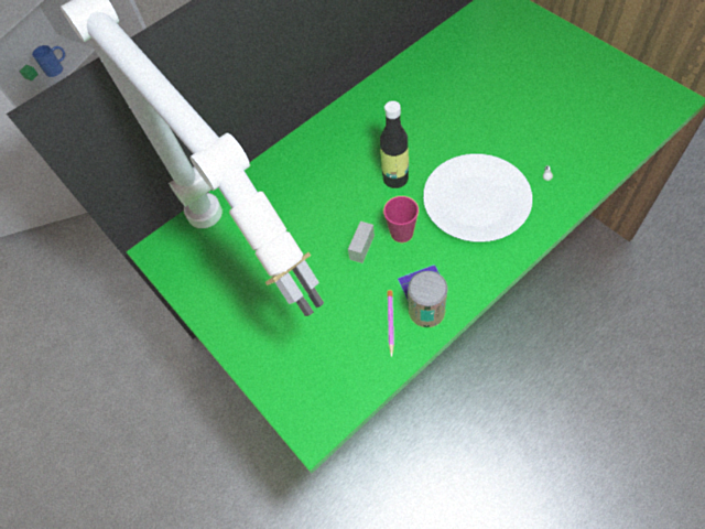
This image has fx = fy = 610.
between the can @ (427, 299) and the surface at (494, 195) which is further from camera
The surface at (494, 195).
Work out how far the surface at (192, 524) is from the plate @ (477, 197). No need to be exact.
Approx. 1.2m.
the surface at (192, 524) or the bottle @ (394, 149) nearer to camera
The bottle @ (394, 149).
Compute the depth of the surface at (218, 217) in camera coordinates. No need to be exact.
Approx. 1.4m.
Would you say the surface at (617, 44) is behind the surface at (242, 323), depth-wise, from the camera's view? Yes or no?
Yes.
